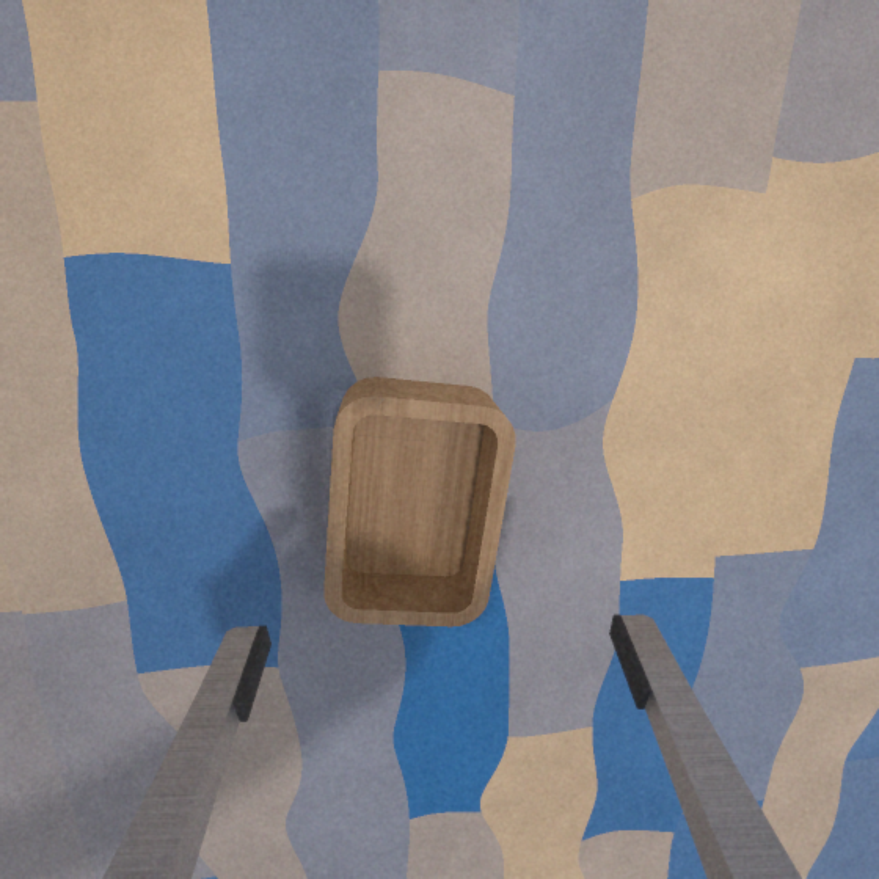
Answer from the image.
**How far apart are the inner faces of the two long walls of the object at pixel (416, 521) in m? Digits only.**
0.050

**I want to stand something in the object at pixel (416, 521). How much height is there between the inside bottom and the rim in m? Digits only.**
0.025

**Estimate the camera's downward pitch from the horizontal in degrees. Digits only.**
71

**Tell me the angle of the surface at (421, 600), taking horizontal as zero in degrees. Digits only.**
90

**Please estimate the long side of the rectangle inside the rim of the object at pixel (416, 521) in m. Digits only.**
0.076

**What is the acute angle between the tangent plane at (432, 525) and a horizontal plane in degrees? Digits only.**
0

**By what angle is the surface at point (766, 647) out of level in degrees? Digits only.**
0

